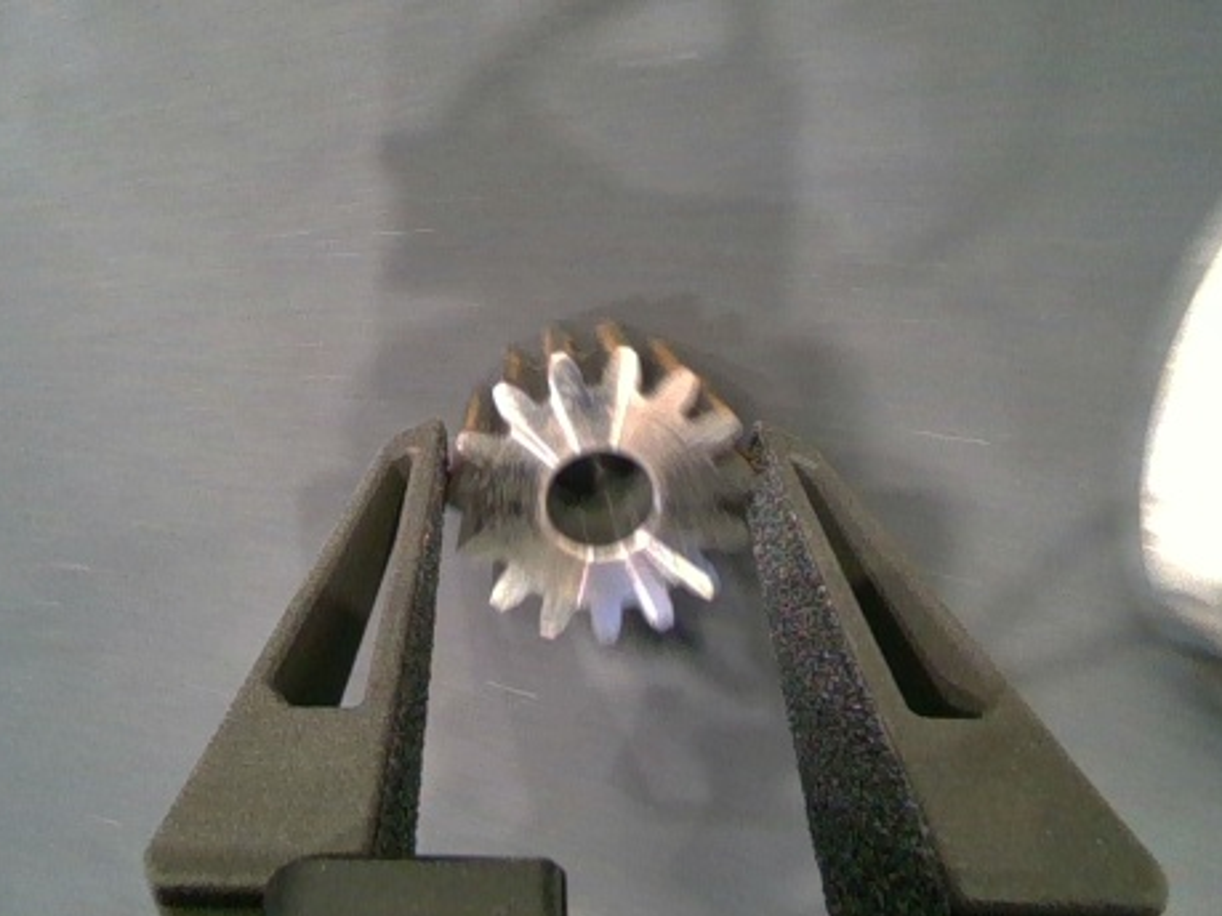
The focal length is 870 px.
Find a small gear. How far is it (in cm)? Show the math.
Position in the image: (595, 488)
Edge pixels: (595, 384), (602, 640)
Size in pixels = √((602 − 595)² + (640 − 384)²) = 256 px
True size ≈ 3.9 cm
Distance from the camera = focal length × true size / size in pixels = 870 × 3.9 / 256 = 13.3 cm
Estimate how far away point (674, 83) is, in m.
0.126
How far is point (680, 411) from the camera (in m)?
0.122
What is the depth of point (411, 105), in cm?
12.9
